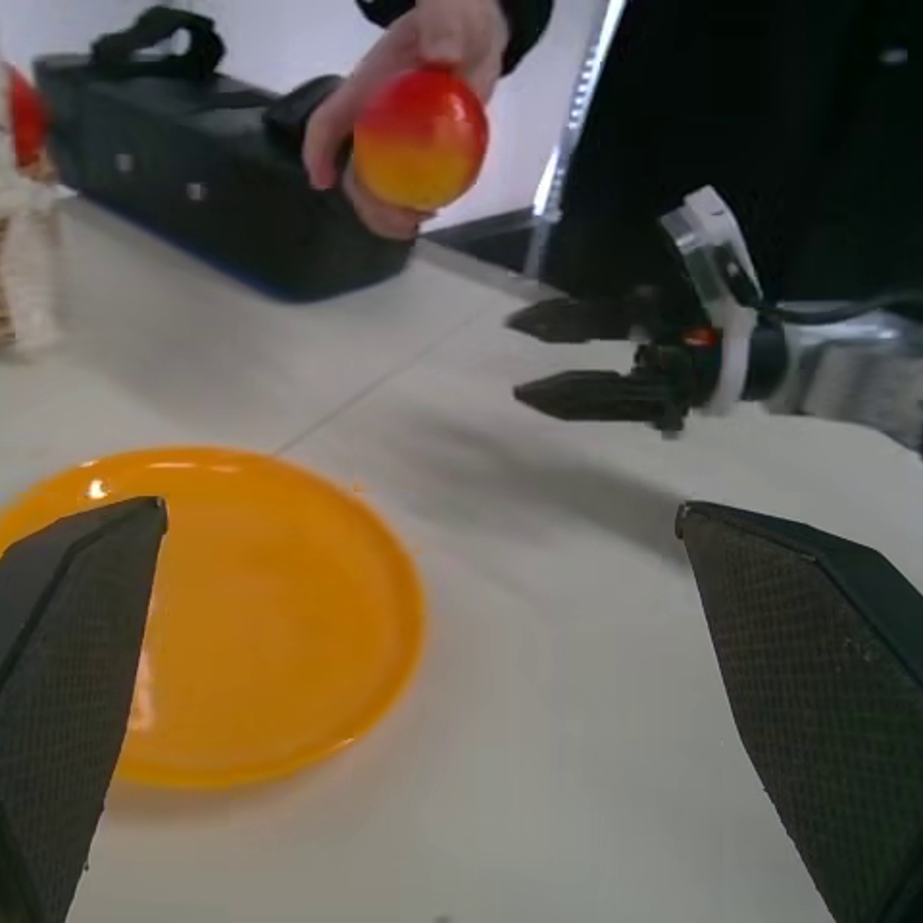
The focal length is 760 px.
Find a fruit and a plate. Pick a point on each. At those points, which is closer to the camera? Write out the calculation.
Fruit: pixel (416, 135), depth ≈ 37.7 cm
Plate: pixel (222, 616), depth ≈ 32.9 cm
Compare the depths: 32.9 < 37.7
Closer to the camera: plate
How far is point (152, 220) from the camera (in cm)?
64.1
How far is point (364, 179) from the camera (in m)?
0.406
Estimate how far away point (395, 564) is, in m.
0.359
